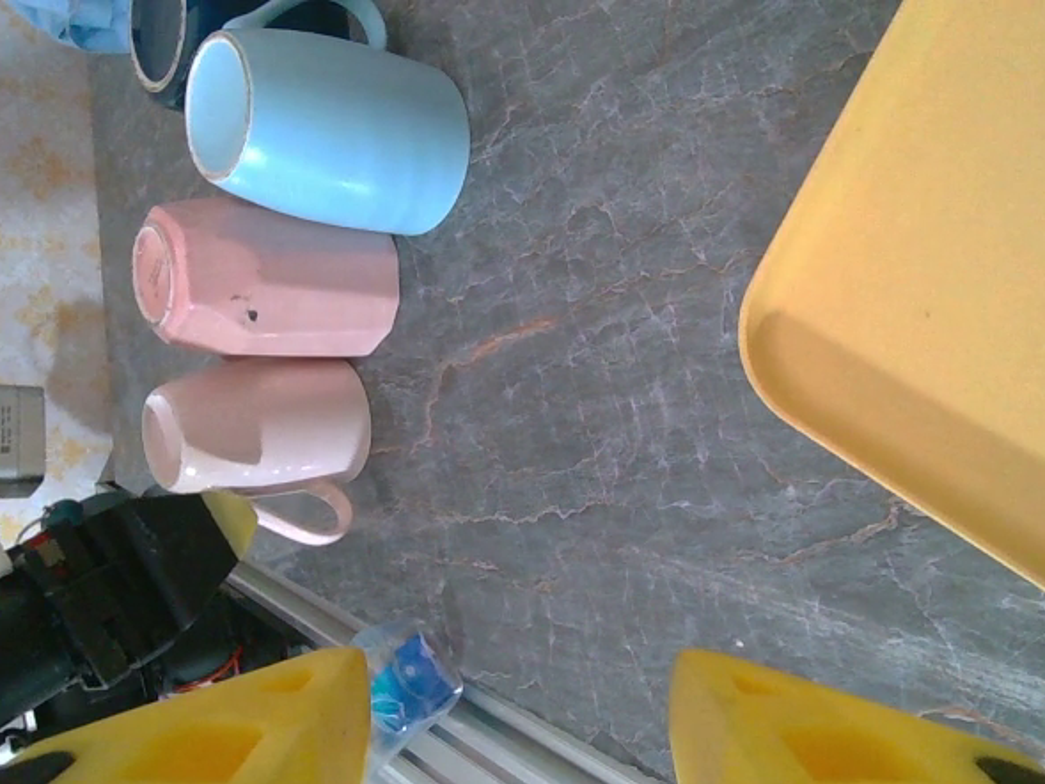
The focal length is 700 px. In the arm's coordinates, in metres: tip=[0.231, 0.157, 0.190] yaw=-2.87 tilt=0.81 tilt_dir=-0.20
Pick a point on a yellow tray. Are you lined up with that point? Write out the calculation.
Yellow tray: at (939, 302)
Where the gripper would land if lowered straight down: (884, 490)
Gap right in the picture ≈ 0.010 m
Gap up in the picture ≈ 0.057 m
Picture right, in the arm's axes = (cos(yaw), sin(yaw)) = (cos(-2.87), sin(-2.87)) = (-0.963, -0.268)
Picture up, in the arm's axes = (-sin(yaw), cos(yaw)) = (0.268, -0.963)
Move = gap right × picture right + gap up × picture up = 0.010 × (-0.963, -0.268) + 0.057 × (0.268, -0.963) = (0.006, -0.058) m
New position = tip + move = (0.231, 0.157) + (0.006, -0.058) = (0.237, 0.099) m
Length of the move = √(0.006² + (-0.058)²) = 0.058 m
Lined up (within 0.02 m)? 0.058 ≥ 0.02, so no
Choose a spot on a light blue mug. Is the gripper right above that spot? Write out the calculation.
Light blue mug: at (327, 133)
Where the gripper would land if lowered straight down: (884, 490)
Gap right in the picture ≈ -0.195 m
Gap up in the picture ≈ 0.129 m
Picture right, in the arm's axes = (cos(yaw), sin(yaw)) = (cos(-2.87), sin(-2.87)) = (-0.963, -0.268)
Picture up, in the arm's axes = (-sin(yaw), cos(yaw)) = (0.268, -0.963)
Move = gap right × picture right + gap up × picture up = -0.195 × (-0.963, -0.268) + 0.129 × (0.268, -0.963) = (0.222, -0.072) m
New position = tip + move = (0.231, 0.157) + (0.222, -0.072) = (0.453, 0.085) m
Length of the move = √(0.222² + (-0.072)²) = 0.233 m
Lined up (within 0.02 m)? 0.233 ≥ 0.02, so no
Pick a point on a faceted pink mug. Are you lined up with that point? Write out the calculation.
Faceted pink mug: at (274, 286)
Where the gripper would land if lowered straight down: (884, 490)
Gap right in the picture ≈ -0.248 m
Gap up in the picture ≈ 0.071 m
Picture right, in the arm's axes = (cos(yaw), sin(yaw)) = (cos(-2.87), sin(-2.87)) = (-0.963, -0.268)
Picture up, in the arm's axes = (-sin(yaw), cos(yaw)) = (0.268, -0.963)
Move = gap right × picture right + gap up × picture up = -0.248 × (-0.963, -0.268) + 0.071 × (0.268, -0.963) = (0.258, -0.002) m
New position = tip + move = (0.231, 0.157) + (0.258, -0.002) = (0.489, 0.155) m
Length of the move = √(0.258² + (-0.002)²) = 0.258 m
Lined up (within 0.02 m)? 0.258 ≥ 0.02, so no
